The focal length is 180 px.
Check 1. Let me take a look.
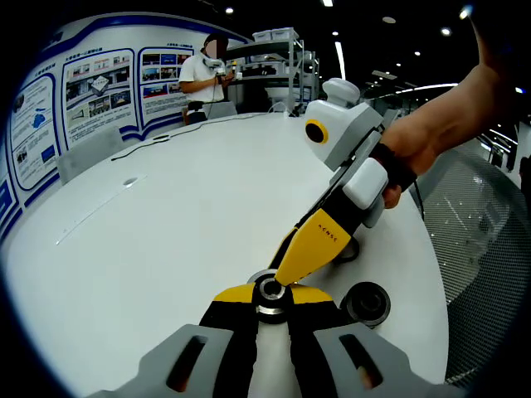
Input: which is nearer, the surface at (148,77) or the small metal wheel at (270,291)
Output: The small metal wheel at (270,291).
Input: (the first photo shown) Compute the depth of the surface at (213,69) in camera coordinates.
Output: 119.2 cm.
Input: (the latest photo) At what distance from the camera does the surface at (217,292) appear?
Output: 13.6 cm.
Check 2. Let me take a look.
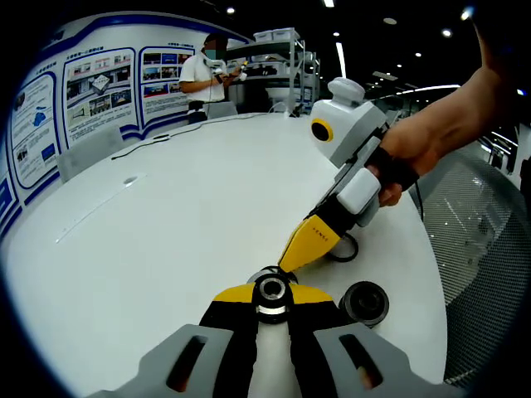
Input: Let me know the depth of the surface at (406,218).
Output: 21.9 cm.
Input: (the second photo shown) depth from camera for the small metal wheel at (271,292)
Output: 11.4 cm.
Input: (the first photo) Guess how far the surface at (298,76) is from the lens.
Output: 243.1 cm.
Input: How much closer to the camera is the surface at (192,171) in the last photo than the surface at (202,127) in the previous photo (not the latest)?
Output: 55.5 cm.
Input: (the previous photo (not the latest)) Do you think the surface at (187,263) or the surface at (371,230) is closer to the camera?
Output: The surface at (187,263).
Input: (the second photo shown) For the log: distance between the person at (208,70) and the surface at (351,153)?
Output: 164.8 cm.
